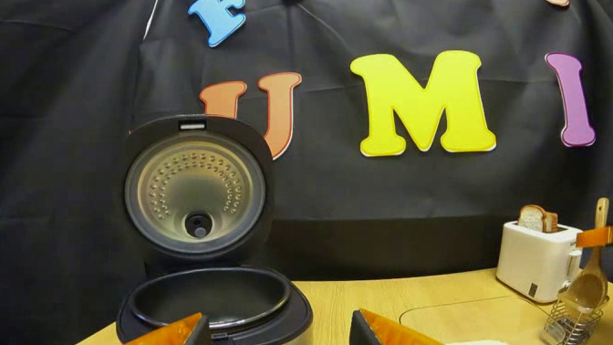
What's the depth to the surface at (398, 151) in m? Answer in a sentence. I'd estimate 0.653 m.
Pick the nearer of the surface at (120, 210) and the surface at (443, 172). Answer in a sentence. I'd say the surface at (120, 210).
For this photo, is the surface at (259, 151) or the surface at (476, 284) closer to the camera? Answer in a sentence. The nearer one is the surface at (259, 151).
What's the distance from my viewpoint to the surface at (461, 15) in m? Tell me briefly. Roughly 0.590 m from the viewpoint.
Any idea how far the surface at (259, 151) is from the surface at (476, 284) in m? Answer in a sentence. I'd say 0.584 m.
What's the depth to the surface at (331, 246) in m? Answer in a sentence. It's roughly 0.693 m from the lens.
